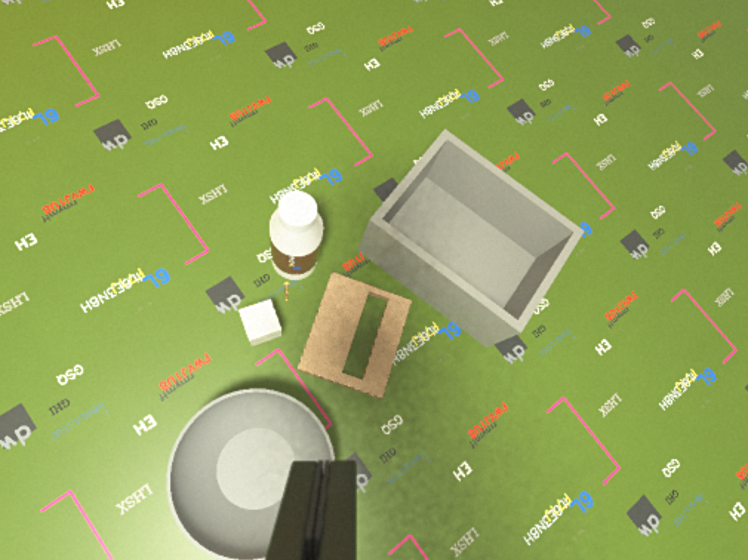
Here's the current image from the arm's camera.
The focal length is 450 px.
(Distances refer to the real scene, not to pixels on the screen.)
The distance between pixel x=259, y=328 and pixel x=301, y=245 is 8.4 centimeters.
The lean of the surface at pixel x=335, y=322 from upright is 90 degrees.
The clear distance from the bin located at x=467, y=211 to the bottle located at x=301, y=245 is 4.2 centimeters.
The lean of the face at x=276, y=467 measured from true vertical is 90 degrees.
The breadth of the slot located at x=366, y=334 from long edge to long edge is 2.1 centimeters.
